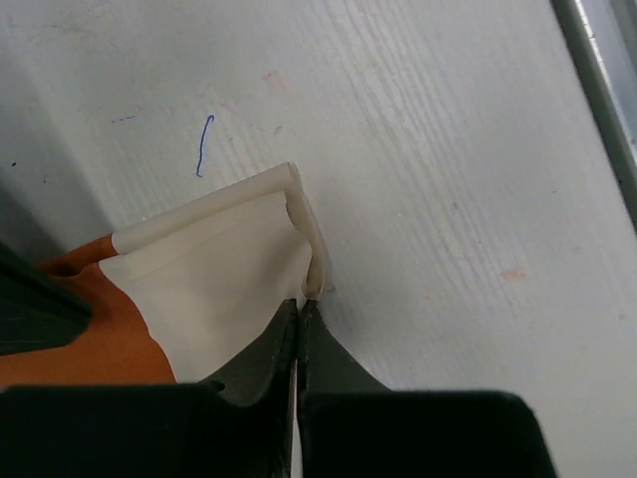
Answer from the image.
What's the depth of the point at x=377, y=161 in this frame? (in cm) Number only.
14.7

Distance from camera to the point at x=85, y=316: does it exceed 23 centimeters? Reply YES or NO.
NO

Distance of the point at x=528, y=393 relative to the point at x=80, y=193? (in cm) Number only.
20.1

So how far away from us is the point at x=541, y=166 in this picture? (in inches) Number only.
5.7

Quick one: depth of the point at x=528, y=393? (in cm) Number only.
16.0

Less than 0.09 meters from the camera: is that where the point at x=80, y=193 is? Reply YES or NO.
NO

